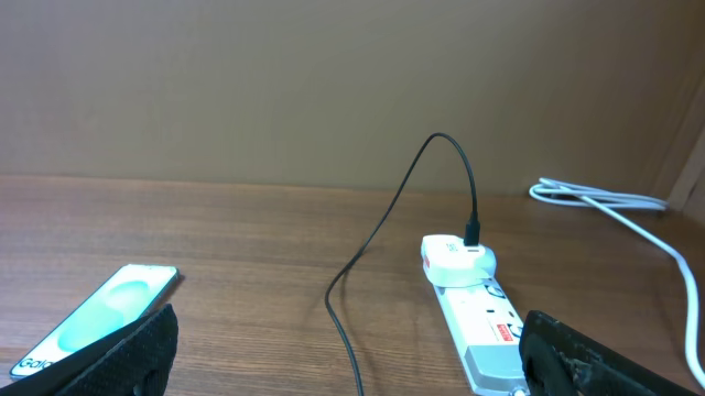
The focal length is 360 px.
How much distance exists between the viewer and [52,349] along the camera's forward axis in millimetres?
302

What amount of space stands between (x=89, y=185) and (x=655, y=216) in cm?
96.1

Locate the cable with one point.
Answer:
[357, 257]

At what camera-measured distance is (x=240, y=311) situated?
35.7cm

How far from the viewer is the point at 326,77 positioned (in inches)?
22.26

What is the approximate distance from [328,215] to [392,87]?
22.7cm

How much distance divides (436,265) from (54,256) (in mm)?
453

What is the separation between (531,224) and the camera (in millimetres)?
537

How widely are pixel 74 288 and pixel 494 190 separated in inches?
24.55

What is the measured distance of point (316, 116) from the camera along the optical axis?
593 mm

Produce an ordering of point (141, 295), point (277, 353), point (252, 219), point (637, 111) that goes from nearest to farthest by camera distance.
point (277, 353) → point (141, 295) → point (252, 219) → point (637, 111)

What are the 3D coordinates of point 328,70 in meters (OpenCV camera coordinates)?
(-0.032, -0.198, 0.561)

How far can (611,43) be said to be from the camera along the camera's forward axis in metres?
0.527

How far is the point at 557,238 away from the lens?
0.506m

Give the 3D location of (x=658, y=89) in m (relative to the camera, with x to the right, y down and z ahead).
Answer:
(0.482, -0.167, 0.552)

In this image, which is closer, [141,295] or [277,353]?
[277,353]

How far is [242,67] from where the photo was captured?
1.849ft

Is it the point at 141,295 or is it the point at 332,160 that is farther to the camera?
the point at 332,160
